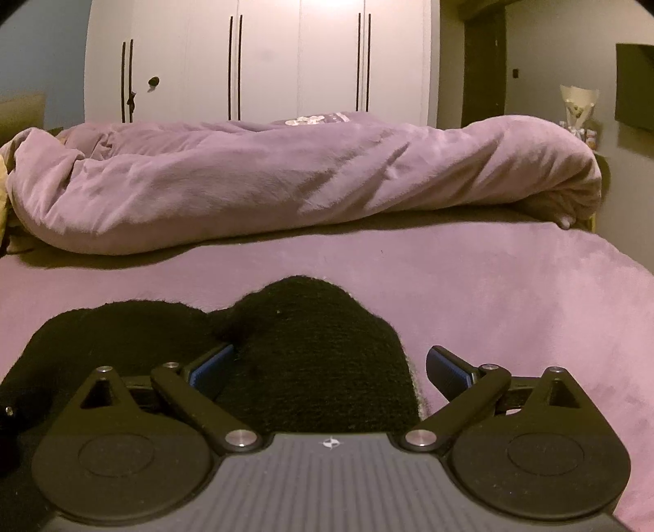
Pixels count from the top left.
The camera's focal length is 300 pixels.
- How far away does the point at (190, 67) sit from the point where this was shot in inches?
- 58.0in.
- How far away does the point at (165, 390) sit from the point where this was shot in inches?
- 2.8in.
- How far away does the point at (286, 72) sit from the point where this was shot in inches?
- 62.1in.
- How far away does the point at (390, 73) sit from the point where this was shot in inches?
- 63.5in.
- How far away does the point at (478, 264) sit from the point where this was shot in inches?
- 11.6in.
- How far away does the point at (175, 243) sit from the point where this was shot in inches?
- 13.2in.
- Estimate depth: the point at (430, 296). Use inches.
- 9.8in.
